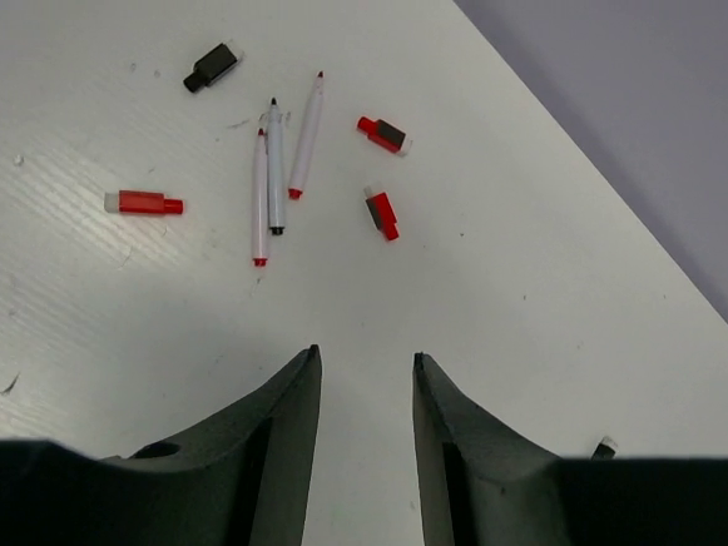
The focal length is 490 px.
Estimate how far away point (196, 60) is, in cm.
29.6
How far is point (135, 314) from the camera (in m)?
0.290
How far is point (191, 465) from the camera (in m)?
0.064
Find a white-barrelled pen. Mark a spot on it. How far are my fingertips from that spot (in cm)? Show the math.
Where the fingertips would meet: at (367, 362), depth: about 14.9 cm
White-barrelled pen: at (311, 118), depth: about 32.7 cm
Ahead = object depth - fingertip depth = 32.7 - 14.9 = 17.8 cm
Right of the fingertips: about -4.4 cm
Down from the fingertips: about -14.2 cm
Total distance = sqrt(ahead^2 + right^2 + down^2) = sqrt(17.8^2 + (-4.4)^2 + (-14.2)^2) = 23.2 cm
